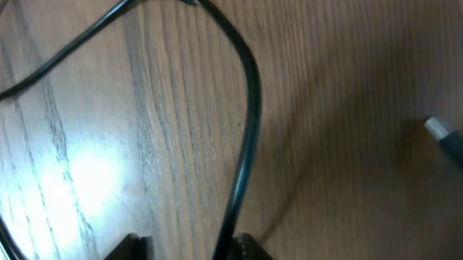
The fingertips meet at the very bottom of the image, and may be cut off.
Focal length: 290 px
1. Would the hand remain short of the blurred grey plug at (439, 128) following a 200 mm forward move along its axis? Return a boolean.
false
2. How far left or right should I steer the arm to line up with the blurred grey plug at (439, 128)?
right: 14.8 cm
